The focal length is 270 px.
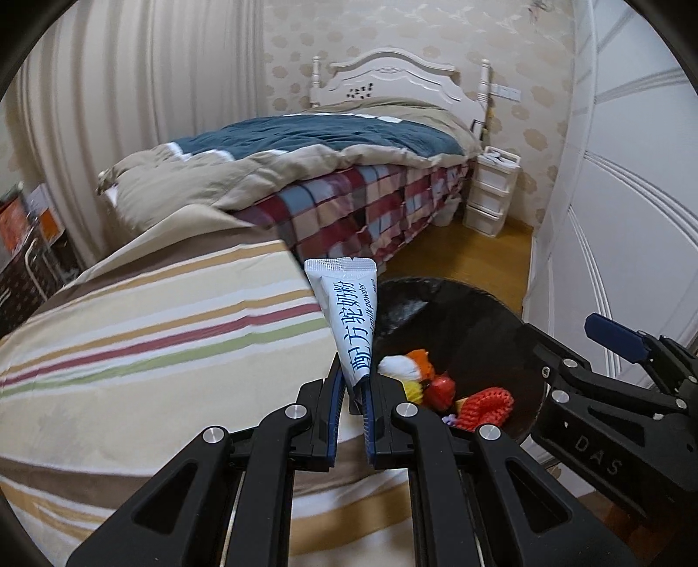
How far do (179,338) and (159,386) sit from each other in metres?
0.05

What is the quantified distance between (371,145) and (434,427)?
2.269 feet

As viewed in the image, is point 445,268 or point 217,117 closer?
point 445,268

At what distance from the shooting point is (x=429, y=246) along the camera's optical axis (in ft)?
4.88

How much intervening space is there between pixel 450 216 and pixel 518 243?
1.791ft

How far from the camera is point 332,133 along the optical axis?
26.38 inches

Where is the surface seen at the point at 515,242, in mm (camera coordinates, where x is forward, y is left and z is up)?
(1612, -1169, 360)

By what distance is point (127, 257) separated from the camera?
25.9 centimetres

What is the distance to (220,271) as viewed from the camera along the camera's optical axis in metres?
0.26

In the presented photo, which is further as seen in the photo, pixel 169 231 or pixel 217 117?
pixel 217 117

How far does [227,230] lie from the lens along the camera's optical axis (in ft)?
1.00

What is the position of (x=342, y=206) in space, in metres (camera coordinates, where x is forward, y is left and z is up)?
(0.609, 0.019, 0.205)

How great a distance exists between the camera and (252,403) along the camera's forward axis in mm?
160

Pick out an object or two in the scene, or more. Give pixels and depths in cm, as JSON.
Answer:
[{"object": "white milk powder sachet", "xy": [349, 314], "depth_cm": 11.4}, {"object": "round black trash bin", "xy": [489, 323], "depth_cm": 34.7}, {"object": "striped cover", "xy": [153, 332], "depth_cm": 19.8}]

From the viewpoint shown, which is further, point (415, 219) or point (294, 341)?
point (415, 219)

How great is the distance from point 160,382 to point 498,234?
1.98 metres

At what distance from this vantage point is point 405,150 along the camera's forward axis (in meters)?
0.73

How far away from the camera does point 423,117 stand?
52.18 inches
